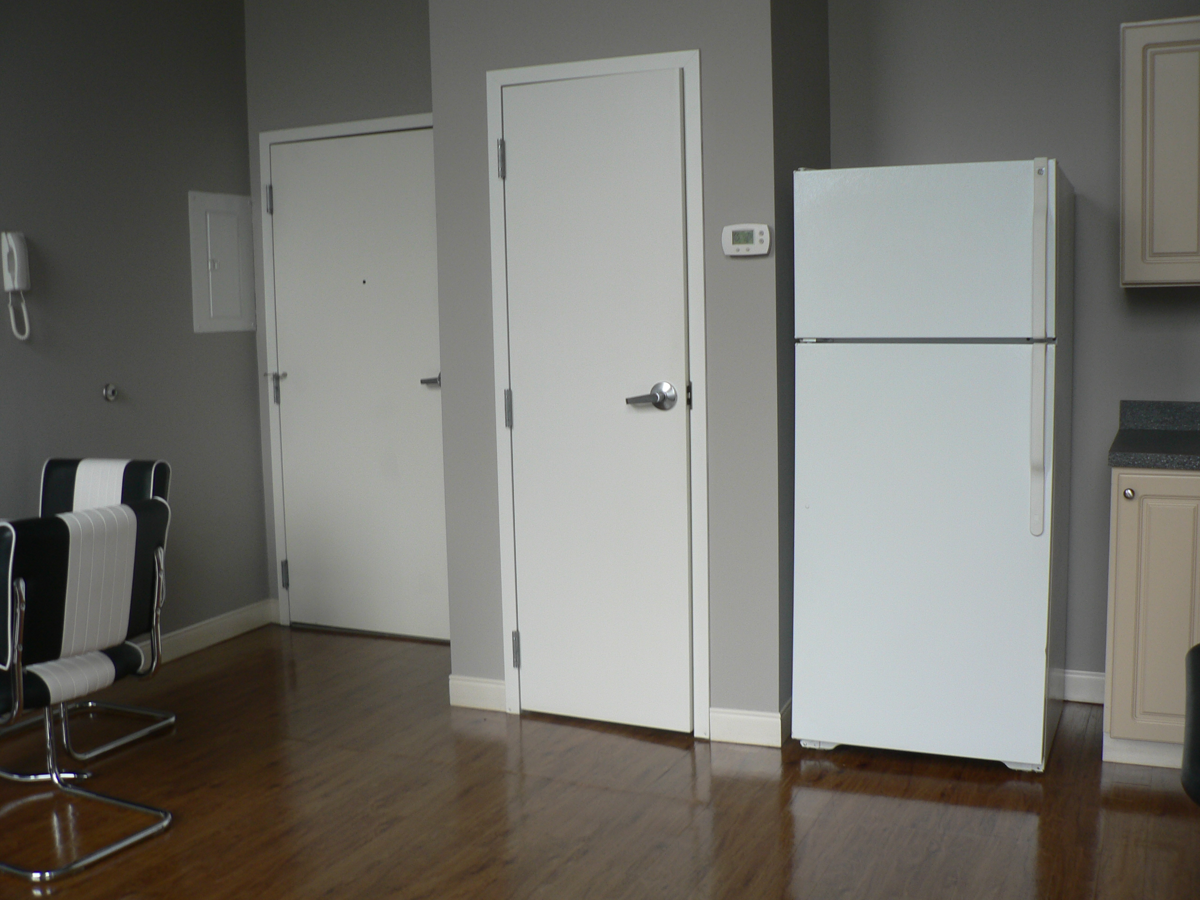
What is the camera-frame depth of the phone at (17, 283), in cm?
406.2
